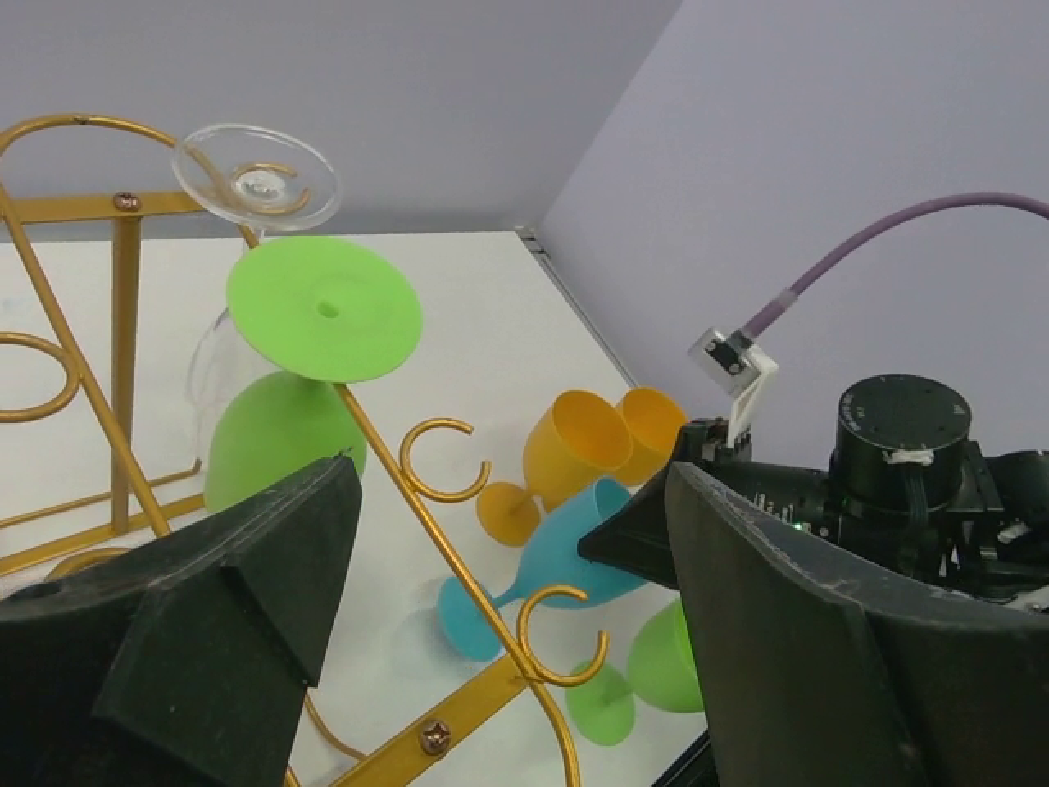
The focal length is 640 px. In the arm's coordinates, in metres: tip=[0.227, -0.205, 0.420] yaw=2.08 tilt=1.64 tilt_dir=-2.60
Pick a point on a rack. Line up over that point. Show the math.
Rack: at (443, 728)
Spot straight below the gripper: below the picture
Error right in the picture: about 0.020 m
Error up in the picture: about -0.033 m, ignoring height (the point only appears above the landing spot because of the viewpoint)
Picture right, in the arm's axes = (cos(yaw), sin(yaw)) = (cos(2.08), sin(2.08)) = (-0.487, 0.873)
Picture up, in the arm's axes = (-sin(yaw), cos(yaw)) = (-0.873, -0.487)
Move = error right * picture right + error up * picture up = 0.020 * (-0.487, 0.873) + (-0.033) * (-0.873, -0.487) = (0.019, 0.034) m
Target = tip + move = (0.227, -0.205) + (0.019, 0.034) = (0.246, -0.171) m
Distance to move = sqrt(0.019^2 + 0.034^2) = 0.039 m
Lined up before moving (within 0.02 m)? 0.039 >= 0.02, so no
